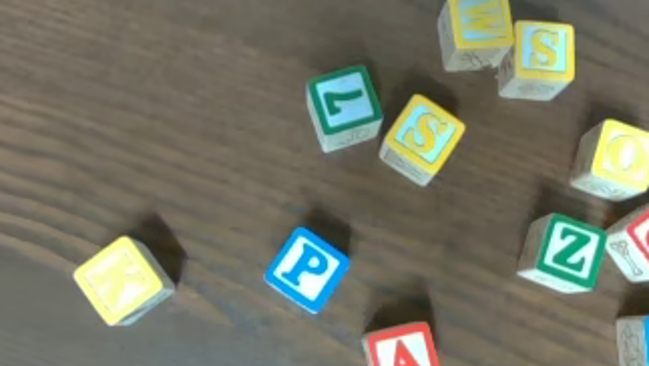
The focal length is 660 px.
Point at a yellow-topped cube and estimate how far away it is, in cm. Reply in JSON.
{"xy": [477, 27], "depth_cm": 32.4}
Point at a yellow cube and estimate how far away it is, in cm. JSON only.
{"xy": [422, 137], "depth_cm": 31.5}
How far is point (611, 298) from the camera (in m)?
0.340
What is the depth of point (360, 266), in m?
0.334
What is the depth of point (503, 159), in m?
0.347
